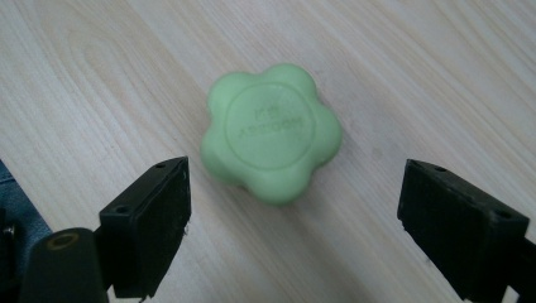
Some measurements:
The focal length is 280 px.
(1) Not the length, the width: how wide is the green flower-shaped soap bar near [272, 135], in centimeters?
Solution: 5.8
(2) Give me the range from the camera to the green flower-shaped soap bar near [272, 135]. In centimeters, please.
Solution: 11.7
